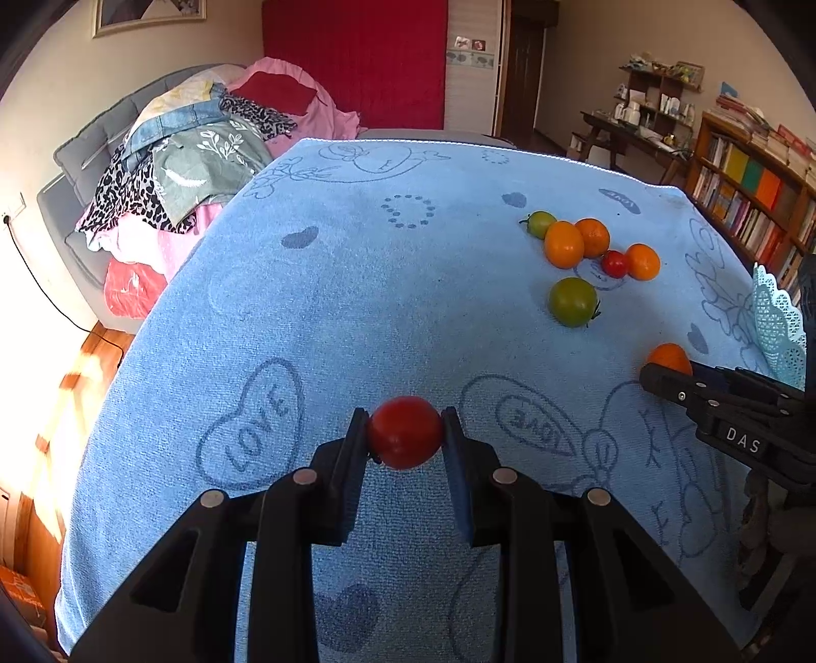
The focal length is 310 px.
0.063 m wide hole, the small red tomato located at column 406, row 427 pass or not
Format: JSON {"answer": true}
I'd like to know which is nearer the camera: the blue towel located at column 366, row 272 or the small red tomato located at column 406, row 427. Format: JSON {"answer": "small red tomato"}
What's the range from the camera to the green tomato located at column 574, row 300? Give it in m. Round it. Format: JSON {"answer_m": 0.19}
